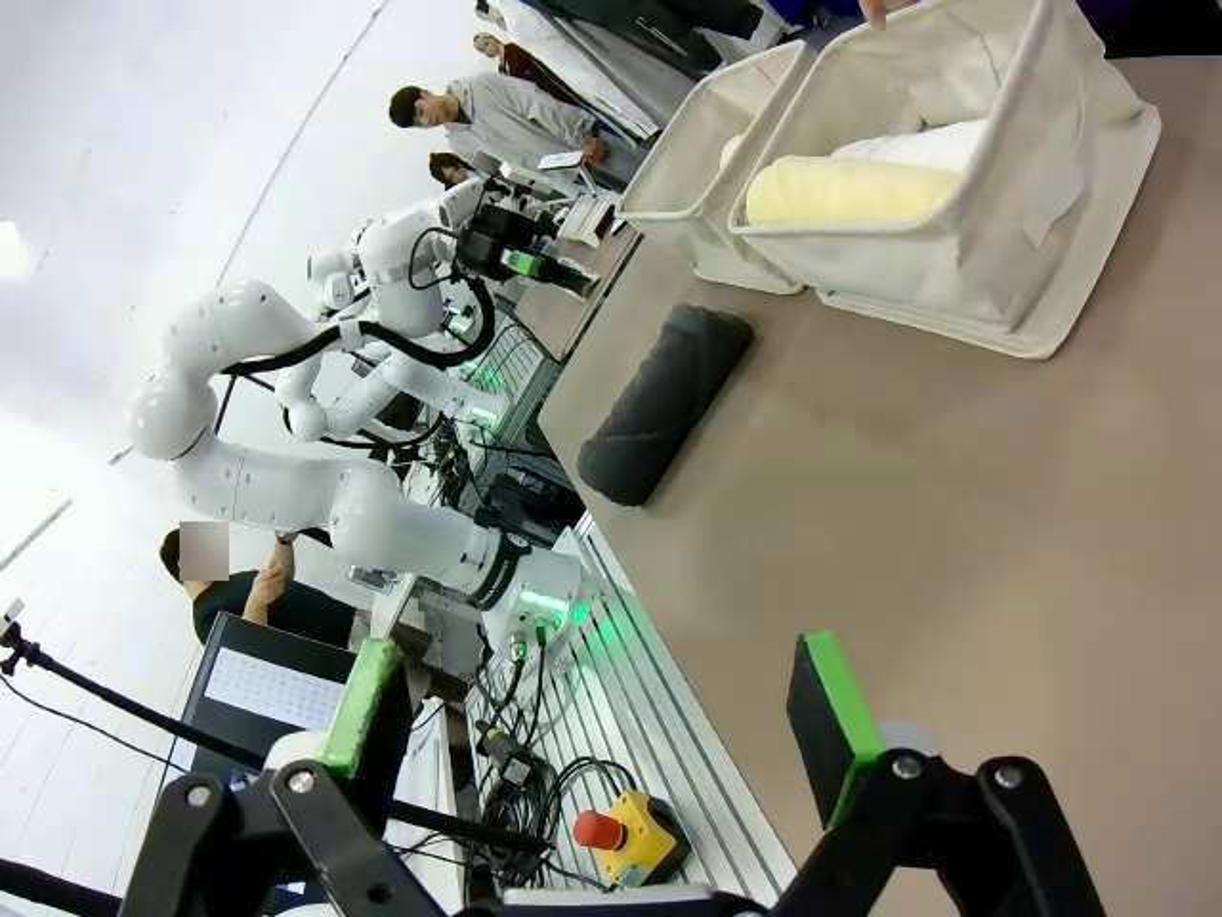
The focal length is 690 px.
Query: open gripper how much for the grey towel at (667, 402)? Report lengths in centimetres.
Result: 8.1 cm
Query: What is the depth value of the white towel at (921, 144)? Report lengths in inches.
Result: 16.7 in
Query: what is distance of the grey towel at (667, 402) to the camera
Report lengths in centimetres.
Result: 66.2 cm
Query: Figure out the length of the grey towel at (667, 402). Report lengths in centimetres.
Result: 21.3 cm
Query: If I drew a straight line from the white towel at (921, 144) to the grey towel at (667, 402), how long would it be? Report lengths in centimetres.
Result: 33.6 cm
